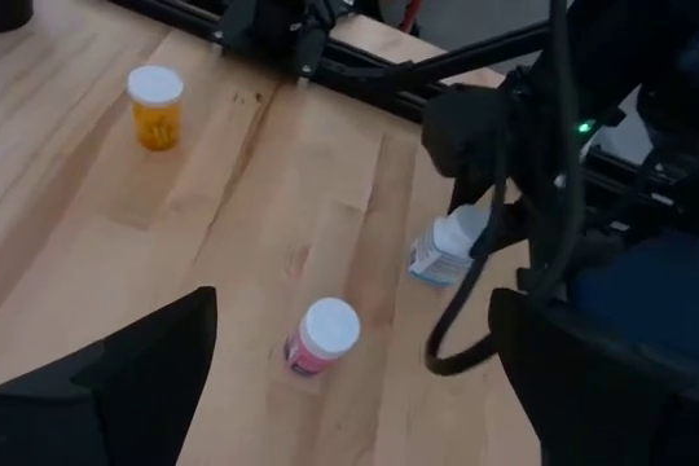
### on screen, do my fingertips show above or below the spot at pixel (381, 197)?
below

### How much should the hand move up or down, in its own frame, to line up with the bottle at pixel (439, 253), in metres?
down 0.086 m

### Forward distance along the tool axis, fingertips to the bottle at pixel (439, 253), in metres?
0.249 m

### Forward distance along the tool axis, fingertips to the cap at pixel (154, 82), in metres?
0.287 m

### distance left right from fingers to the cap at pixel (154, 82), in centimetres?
left 15.4 cm

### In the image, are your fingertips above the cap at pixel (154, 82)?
no

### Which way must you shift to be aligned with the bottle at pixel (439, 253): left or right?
right

